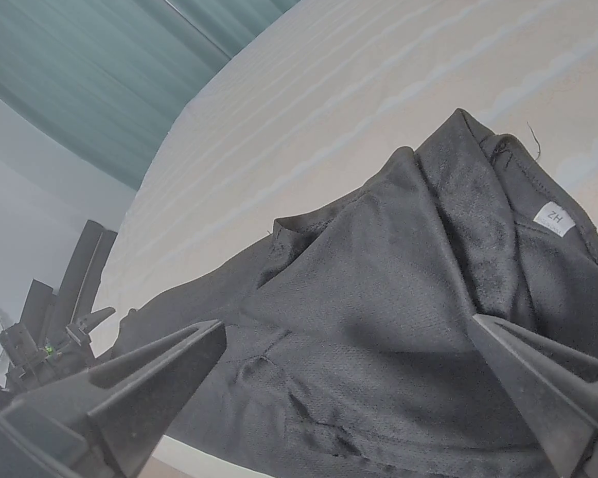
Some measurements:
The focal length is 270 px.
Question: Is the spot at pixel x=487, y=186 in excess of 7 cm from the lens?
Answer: yes

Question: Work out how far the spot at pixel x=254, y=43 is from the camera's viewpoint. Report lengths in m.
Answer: 0.95 m

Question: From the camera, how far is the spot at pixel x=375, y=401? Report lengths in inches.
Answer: 5 in

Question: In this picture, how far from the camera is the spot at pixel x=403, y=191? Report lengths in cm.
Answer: 14 cm

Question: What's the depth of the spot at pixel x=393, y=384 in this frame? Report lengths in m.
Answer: 0.12 m

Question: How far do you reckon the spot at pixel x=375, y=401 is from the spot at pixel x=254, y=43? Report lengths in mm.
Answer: 1250 mm

